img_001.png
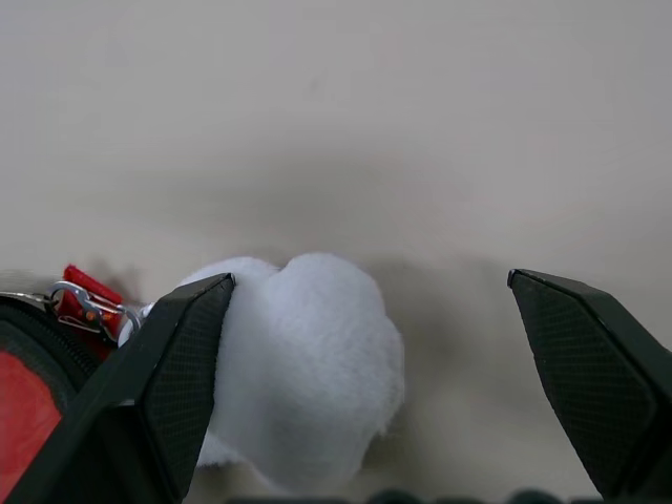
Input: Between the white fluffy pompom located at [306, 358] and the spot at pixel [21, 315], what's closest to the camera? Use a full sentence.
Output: Looking at the white fluffy pompom located at [306, 358] and the spot at pixel [21, 315], the camera sits closer to the white fluffy pompom located at [306, 358].
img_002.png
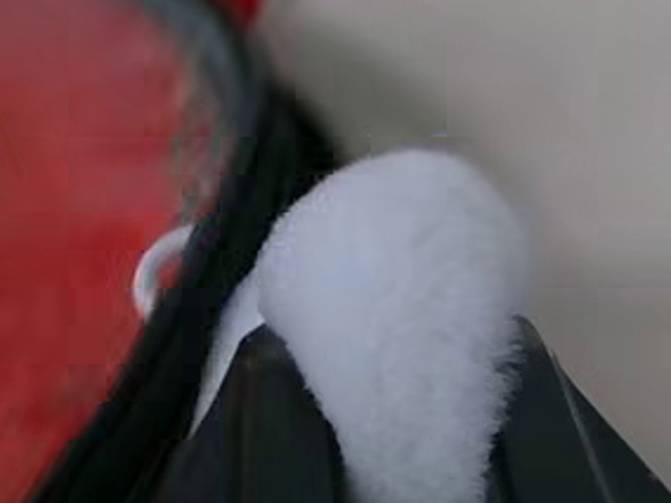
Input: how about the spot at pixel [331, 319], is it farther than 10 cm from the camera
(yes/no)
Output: no
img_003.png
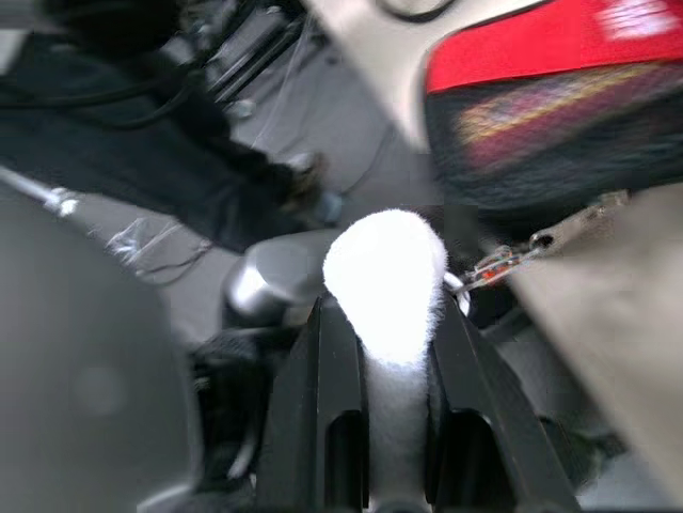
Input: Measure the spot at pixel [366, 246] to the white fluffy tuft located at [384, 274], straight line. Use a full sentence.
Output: The white fluffy tuft located at [384, 274] lies at a distance from the spot at pixel [366, 246] of about 0.6 cm.
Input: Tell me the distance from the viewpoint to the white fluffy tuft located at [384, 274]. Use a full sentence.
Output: The camera's distance to the white fluffy tuft located at [384, 274] comes out to 7.1 cm.
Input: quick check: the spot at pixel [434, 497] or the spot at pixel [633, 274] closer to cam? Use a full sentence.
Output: Out of the spot at pixel [434, 497] and the spot at pixel [633, 274], closest to the camera is the spot at pixel [434, 497].
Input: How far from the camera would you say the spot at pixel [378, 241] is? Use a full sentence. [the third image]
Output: The camera is separated from the spot at pixel [378, 241] by 7.4 cm.
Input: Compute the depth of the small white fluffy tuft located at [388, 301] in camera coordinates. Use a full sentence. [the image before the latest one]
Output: The range from the camera to the small white fluffy tuft located at [388, 301] is 7.1 cm.
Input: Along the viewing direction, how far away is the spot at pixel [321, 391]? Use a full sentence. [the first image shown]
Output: The camera sees the spot at pixel [321, 391] at a depth of 8.5 cm.
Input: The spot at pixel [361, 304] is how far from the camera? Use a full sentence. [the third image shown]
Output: The z-distance from the camera to the spot at pixel [361, 304] is 7.1 cm.
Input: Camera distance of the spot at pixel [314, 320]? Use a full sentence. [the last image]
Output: The spot at pixel [314, 320] lies at roughly 7.6 cm from the camera.
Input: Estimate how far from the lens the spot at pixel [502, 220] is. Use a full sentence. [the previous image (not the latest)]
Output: The depth of the spot at pixel [502, 220] is 8.0 cm.
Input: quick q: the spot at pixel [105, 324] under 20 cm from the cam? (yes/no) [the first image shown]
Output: yes
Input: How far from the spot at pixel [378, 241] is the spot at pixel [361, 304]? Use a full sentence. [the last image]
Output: The straight-line distance between the spot at pixel [361, 304] and the spot at pixel [378, 241] is 1.2 cm.
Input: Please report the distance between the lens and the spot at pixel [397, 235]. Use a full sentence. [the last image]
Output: The spot at pixel [397, 235] sits 7.4 cm from the camera.
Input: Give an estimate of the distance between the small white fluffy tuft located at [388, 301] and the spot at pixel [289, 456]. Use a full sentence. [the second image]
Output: distance from the small white fluffy tuft located at [388, 301] to the spot at pixel [289, 456] is roughly 1.4 cm
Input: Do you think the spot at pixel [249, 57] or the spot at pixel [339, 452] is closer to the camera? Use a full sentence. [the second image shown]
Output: Of the spot at pixel [249, 57] and the spot at pixel [339, 452], the one in front from the camera's view is the spot at pixel [339, 452].
